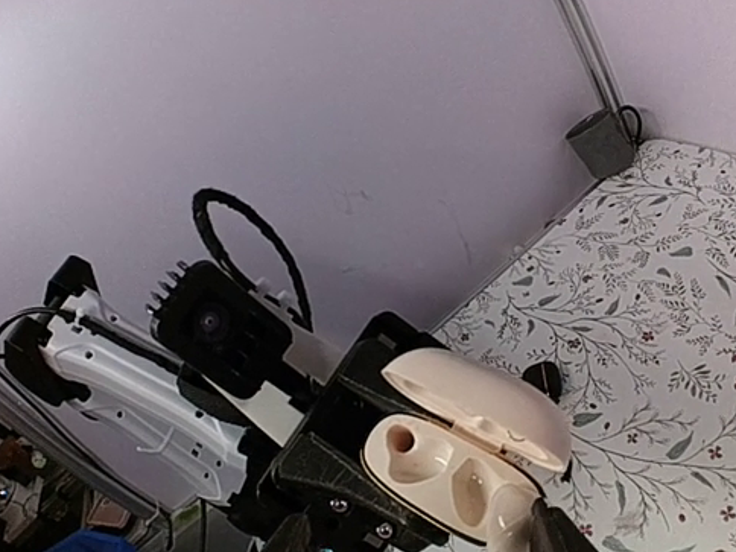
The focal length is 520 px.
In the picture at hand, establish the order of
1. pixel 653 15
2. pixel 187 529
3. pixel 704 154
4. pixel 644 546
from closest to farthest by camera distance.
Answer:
1. pixel 644 546
2. pixel 653 15
3. pixel 704 154
4. pixel 187 529

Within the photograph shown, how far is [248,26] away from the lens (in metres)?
0.583

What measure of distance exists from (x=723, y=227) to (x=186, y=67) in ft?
2.290

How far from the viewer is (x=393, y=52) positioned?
655 millimetres

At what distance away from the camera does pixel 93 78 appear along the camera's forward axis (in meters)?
0.540

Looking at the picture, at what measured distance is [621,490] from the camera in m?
0.414

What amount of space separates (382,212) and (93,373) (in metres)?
0.483

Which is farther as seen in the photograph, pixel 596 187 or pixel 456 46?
pixel 596 187

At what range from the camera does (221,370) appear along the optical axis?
0.619ft

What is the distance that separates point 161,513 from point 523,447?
82.3 centimetres

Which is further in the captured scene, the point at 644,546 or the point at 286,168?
the point at 286,168

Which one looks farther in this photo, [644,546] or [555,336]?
[555,336]

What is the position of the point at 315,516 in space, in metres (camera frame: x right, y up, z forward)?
(-0.023, -0.097, 0.194)

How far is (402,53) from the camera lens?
659 millimetres

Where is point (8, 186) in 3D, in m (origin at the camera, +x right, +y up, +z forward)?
(-0.456, 0.109, 0.542)

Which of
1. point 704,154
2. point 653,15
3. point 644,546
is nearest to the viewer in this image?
point 644,546

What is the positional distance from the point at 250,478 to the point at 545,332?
1.366 feet

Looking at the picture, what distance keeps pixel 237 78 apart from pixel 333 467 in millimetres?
553

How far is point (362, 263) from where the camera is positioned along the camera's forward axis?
748 millimetres

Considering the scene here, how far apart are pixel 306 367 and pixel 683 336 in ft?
1.475

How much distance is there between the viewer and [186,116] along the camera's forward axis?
23.52 inches

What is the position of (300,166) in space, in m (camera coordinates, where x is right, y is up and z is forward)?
(-0.090, 0.143, 0.670)

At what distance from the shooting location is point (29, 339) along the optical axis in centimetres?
32.7
